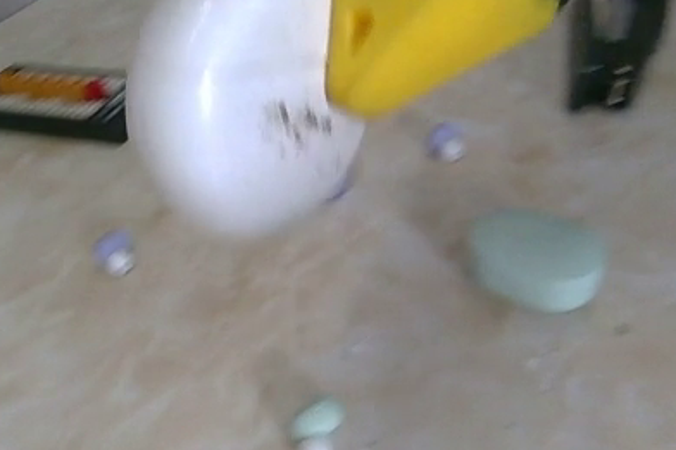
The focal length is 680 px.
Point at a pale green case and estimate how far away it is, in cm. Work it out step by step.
Pixel: (535, 259)
Opposite edges: (470, 252), (603, 270)
Size in pixels = √((603 − 470)² + (270 − 252)²) = 134 px
Physical size ≈ 5.5 cm
Depth = focal length × physical size / size in pixels = 680 × 5.5 / 134 = 27.9 cm
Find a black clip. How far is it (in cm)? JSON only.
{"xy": [616, 43], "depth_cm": 41.0}
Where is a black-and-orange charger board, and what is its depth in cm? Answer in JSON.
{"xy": [50, 100], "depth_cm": 48.5}
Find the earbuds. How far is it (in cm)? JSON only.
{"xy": [318, 419], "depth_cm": 25.8}
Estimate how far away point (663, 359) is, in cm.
27.0
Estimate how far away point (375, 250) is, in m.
0.344
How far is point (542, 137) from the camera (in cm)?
40.0
